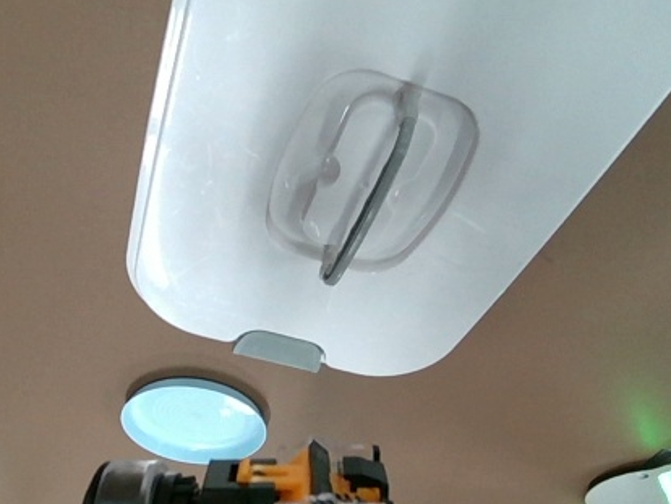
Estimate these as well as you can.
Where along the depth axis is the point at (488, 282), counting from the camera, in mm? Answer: About 406 millimetres.
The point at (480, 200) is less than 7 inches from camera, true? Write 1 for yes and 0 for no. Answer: 0
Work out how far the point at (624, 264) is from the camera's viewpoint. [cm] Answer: About 60.4 centimetres.
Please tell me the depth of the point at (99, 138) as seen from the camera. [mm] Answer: About 507 millimetres.
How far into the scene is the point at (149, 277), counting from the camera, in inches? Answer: About 15.7 inches.
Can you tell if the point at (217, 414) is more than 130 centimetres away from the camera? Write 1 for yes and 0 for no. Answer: 0
